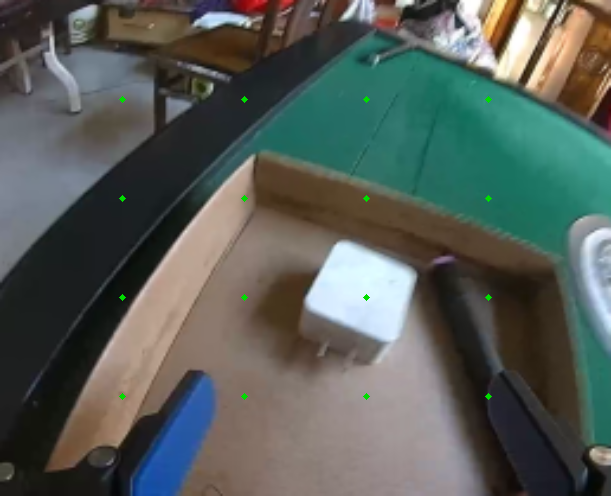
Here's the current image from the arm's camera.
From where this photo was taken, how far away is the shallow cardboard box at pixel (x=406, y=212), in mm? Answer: about 228 mm
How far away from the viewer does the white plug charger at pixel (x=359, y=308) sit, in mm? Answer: about 176 mm
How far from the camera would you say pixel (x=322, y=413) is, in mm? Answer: about 162 mm
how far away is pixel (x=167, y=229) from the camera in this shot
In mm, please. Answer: about 224 mm
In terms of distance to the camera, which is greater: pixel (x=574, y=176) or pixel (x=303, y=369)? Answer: pixel (x=574, y=176)
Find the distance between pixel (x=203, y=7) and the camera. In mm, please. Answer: about 1825 mm
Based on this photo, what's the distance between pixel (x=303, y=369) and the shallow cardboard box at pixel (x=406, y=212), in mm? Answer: about 112 mm
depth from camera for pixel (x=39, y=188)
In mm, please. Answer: about 1247 mm
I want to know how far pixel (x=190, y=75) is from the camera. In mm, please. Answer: about 1016 mm
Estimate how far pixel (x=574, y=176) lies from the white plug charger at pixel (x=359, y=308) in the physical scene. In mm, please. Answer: about 374 mm
